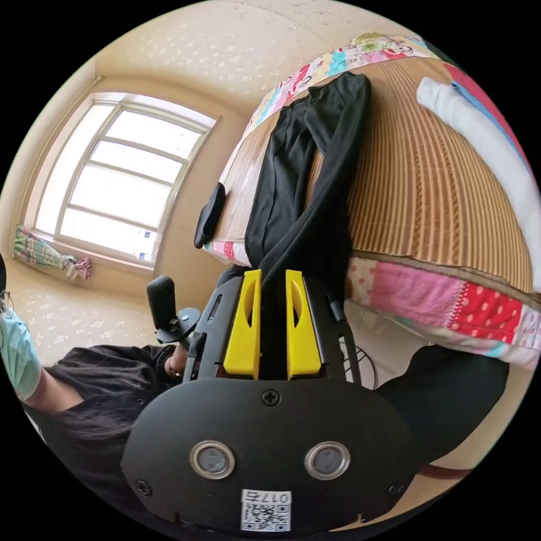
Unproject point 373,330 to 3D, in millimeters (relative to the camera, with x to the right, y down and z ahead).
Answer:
(507, 269, 658)

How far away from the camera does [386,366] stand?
0.555m

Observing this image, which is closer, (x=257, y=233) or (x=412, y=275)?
(x=412, y=275)

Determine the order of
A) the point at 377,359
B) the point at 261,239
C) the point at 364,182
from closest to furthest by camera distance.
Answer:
the point at 364,182 → the point at 261,239 → the point at 377,359

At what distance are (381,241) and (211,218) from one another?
780 millimetres

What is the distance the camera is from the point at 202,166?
52.05 inches

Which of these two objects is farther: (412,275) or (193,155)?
(193,155)

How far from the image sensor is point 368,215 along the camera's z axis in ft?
0.631

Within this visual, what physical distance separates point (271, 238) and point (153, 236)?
1614 millimetres

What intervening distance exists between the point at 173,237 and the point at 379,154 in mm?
1678

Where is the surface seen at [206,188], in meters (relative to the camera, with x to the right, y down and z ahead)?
(-0.668, -0.901, 1.414)

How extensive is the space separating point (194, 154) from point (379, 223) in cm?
186.7

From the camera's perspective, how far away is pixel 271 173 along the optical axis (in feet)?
1.332

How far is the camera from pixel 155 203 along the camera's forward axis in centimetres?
130.9

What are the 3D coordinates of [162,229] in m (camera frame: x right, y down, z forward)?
(-1.110, -0.470, 1.349)

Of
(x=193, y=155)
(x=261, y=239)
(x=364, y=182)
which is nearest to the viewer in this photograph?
(x=364, y=182)

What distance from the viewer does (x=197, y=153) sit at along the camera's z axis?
1.247 metres

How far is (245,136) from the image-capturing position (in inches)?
36.72

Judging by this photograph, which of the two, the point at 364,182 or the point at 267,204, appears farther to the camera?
the point at 267,204

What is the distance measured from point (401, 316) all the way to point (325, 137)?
15.31 inches

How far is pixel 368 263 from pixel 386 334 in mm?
668

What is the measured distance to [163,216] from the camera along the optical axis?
1.341 metres

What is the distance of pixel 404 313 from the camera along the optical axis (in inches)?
6.15
